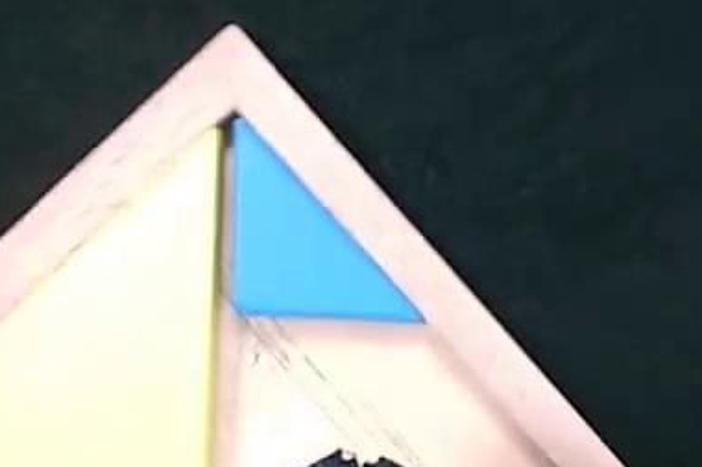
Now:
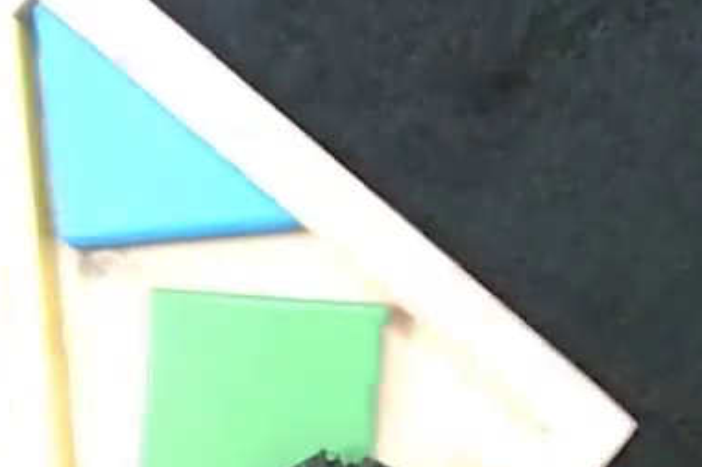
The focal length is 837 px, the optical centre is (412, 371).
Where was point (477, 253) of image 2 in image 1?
[552, 354]
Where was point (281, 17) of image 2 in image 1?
[425, 149]
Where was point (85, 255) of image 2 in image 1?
[247, 320]
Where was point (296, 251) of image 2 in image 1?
[410, 335]
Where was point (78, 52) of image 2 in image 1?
[263, 160]
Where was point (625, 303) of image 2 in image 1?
[662, 408]
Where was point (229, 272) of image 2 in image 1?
[355, 345]
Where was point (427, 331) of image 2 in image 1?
[504, 411]
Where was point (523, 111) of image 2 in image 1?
[605, 247]
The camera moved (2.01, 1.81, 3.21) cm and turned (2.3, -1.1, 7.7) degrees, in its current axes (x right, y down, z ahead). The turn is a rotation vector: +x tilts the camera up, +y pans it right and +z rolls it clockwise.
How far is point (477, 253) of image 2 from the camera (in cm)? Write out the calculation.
Match in image 1: (552, 354)
Lens distortion: small
With the camera's turn undone = (552, 354) rotated by (-2.3, 1.1, -7.7) degrees = (567, 368)
Parallax in y = 368 - 253 = 115 px
Pixels from centre = 368 - 371 = -3 px
Depth = (focal length * move down - pixels from centre * move ahead) / parallax = (837 * 1.81 - (-3) * 3.21) / 115 = (1514.97 - (-9.63)) / 115 = 1524.6 / 115 = 13.3 cm
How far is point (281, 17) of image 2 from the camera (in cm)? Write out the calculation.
Match in image 1: (425, 149)
Lens distortion: small
With the camera's turn undone = (425, 149) rotated by (-2.3, 1.1, -7.7) degrees = (413, 184)
Parallax in y = 184 - 17 = 167 px
Pixels from centre = 184 - 371 = -187 px
Depth = (focal length * move down - pixels from centre * move ahead) / parallax = (837 * 1.81 - (-187) * 3.21) / 167 = (1514.97 - (-600.27)) / 167 = 2115.24 / 167 = 12.7 cm
